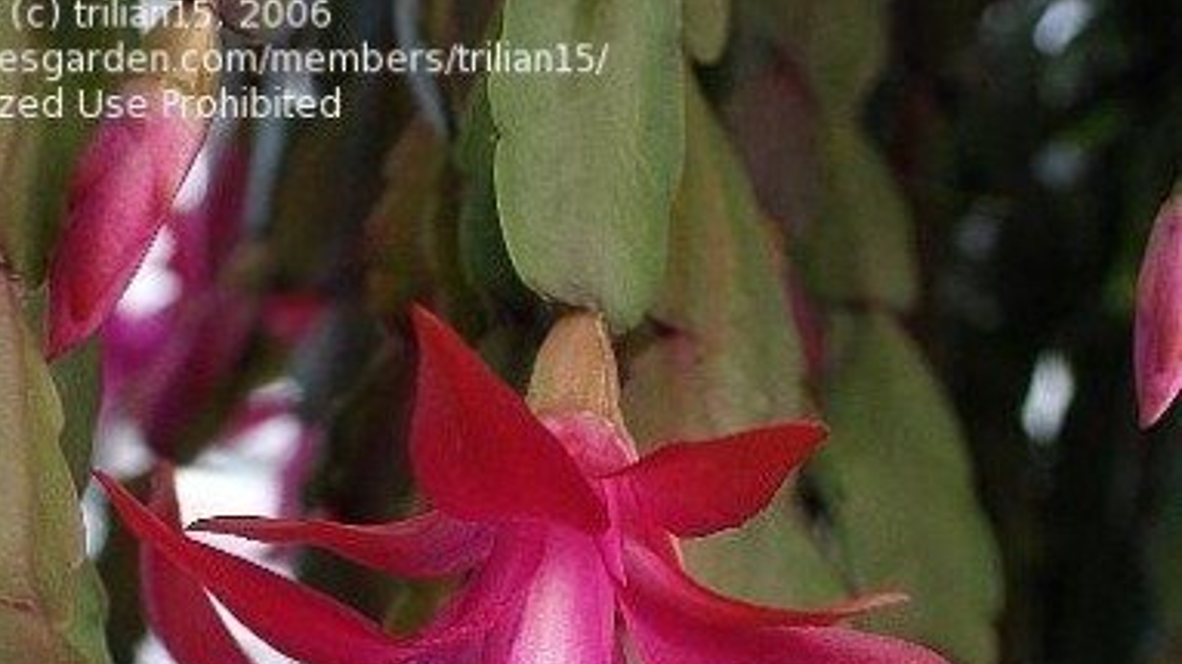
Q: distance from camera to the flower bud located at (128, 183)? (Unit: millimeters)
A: approximately 408 millimeters
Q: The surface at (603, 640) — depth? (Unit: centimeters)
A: approximately 38.9 centimeters
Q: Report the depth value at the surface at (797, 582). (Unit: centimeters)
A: approximately 47.7 centimeters
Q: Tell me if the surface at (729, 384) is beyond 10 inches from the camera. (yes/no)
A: yes
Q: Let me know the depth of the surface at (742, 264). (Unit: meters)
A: approximately 0.487 meters
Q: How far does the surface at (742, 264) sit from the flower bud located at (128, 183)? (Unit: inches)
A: approximately 3.9 inches
